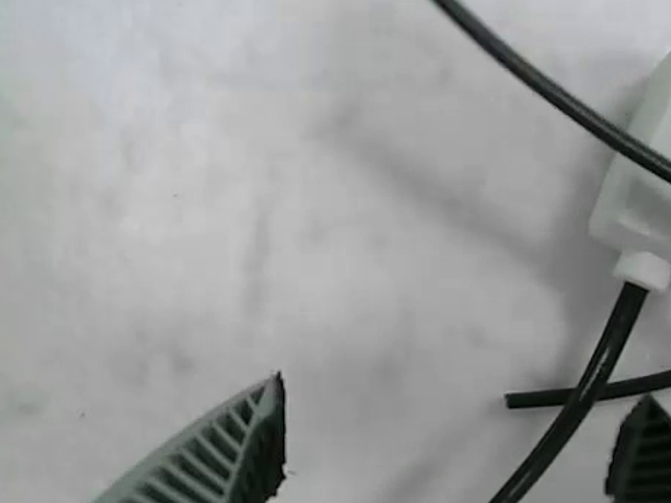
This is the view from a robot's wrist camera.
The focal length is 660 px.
**Give me the range from the camera to point 5,89.**
About 159 mm from the camera.

**For this image, determine the depth of point 212,196.**
I'd say 154 mm.

**Compute the depth of point 661,395 in camera coordinates.**
Roughly 145 mm from the viewpoint.

**From this vantage point, how far off is point 31,133?**
Roughly 158 mm.

**Need depth of point 312,279 from the camera.**
The camera is 151 mm from point 312,279.

**the depth at point 21,309?**
It's 155 mm away.

